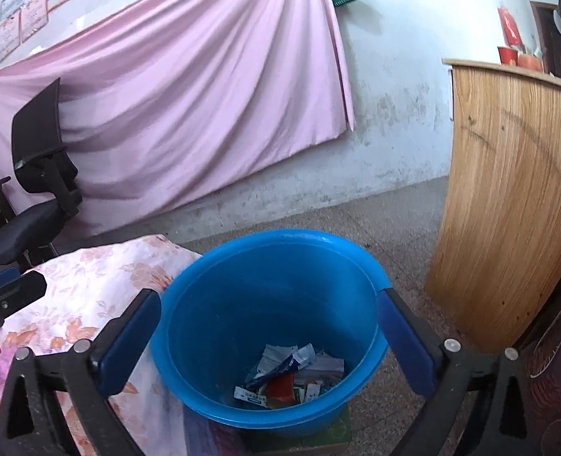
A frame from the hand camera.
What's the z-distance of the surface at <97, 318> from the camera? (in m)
about 0.197 metres

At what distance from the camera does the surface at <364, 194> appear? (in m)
about 1.336 metres

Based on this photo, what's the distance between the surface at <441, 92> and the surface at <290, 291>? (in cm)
about 151.4 centimetres

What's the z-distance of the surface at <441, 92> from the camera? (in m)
about 1.115 metres

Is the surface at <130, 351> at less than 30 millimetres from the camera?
no

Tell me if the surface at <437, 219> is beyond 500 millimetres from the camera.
yes

